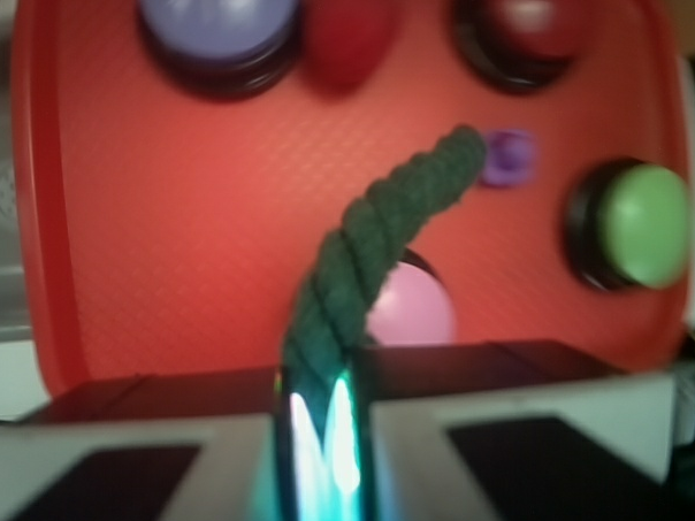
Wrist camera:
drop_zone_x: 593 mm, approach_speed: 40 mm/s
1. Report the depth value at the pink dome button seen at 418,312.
Around 19.4cm
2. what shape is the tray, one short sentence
It's a rectangle with rounded corners.
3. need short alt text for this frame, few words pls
Gripper holding rope above a tray
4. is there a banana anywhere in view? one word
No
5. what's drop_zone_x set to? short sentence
drop_zone_x is set to 593 mm.
